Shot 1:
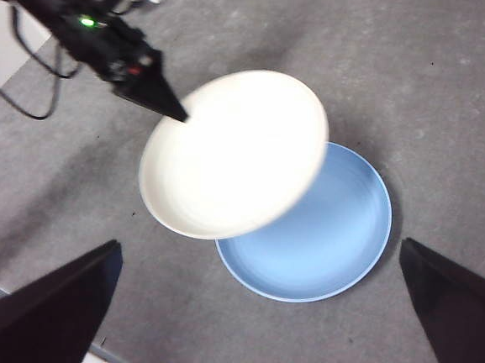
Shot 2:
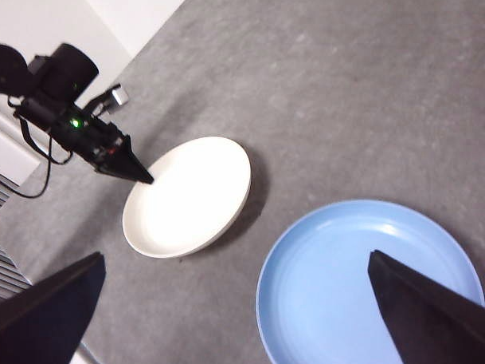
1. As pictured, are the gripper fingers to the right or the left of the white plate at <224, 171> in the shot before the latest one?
right
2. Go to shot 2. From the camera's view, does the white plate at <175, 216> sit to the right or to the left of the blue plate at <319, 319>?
left
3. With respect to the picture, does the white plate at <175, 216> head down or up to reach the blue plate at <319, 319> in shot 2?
down
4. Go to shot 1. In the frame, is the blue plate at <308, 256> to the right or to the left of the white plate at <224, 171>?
right
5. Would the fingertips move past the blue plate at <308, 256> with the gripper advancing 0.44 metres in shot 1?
yep
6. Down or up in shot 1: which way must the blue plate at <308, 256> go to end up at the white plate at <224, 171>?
up
